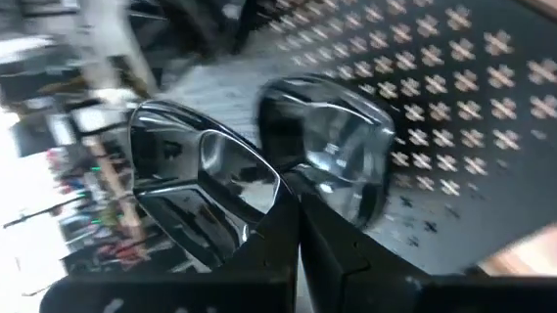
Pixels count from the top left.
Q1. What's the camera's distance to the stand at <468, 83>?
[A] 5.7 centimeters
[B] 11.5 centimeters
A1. B

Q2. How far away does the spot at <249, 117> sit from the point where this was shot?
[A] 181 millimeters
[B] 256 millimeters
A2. B

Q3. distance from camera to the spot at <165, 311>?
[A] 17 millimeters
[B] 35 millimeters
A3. B

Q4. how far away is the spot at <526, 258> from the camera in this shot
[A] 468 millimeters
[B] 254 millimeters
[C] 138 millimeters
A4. B

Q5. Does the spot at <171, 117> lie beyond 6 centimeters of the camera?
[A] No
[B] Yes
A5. B

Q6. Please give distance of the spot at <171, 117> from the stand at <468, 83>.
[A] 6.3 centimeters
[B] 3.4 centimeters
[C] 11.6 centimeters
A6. C

